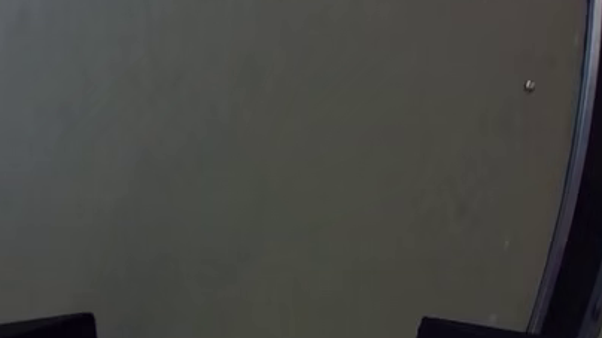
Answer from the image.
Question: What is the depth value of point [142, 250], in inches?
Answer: 18.0 inches.

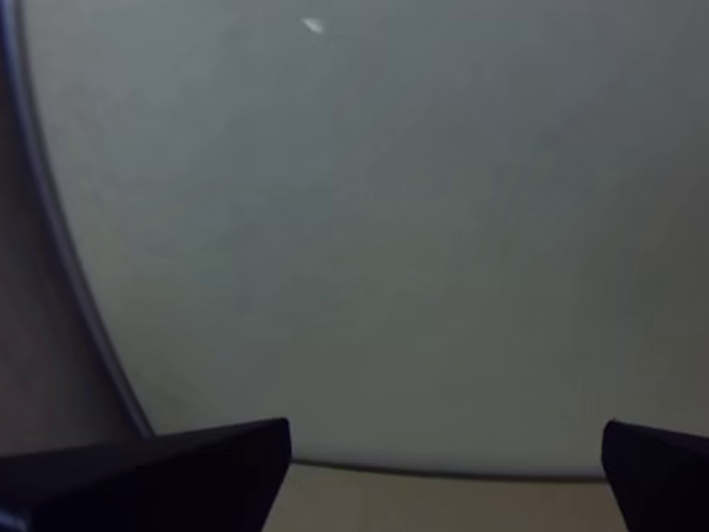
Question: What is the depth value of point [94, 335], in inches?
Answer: 22.7 inches.

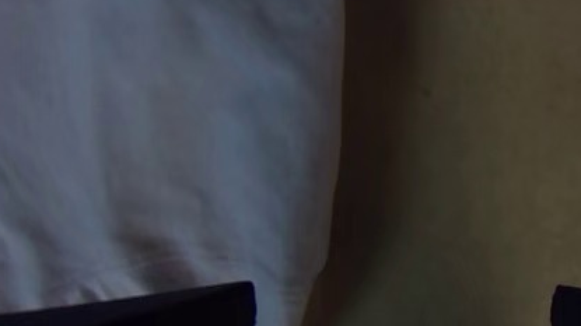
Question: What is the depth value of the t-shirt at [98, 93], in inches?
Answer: 8.6 inches.

